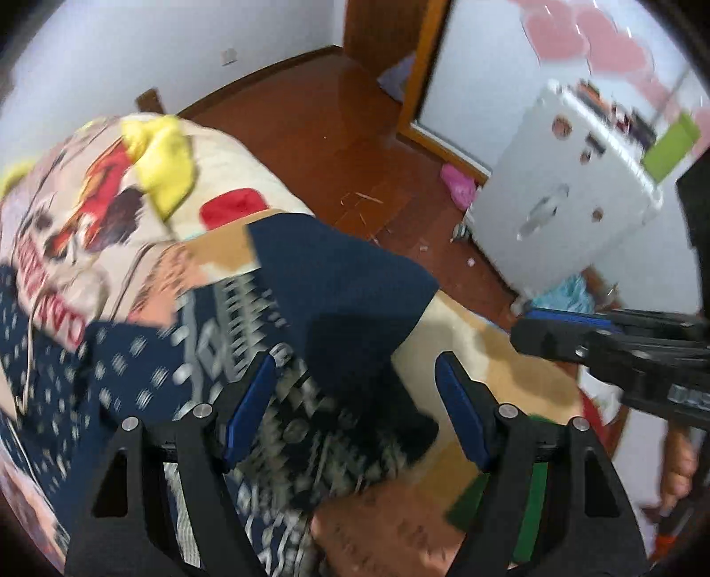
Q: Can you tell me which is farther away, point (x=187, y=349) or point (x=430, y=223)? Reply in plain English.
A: Comparing point (x=187, y=349) with point (x=430, y=223), the object at greater depth is point (x=430, y=223).
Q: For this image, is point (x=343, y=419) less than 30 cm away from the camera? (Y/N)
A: Y.
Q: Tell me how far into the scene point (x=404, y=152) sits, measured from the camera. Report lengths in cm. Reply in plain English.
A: The camera sees point (x=404, y=152) at a depth of 103.9 cm.
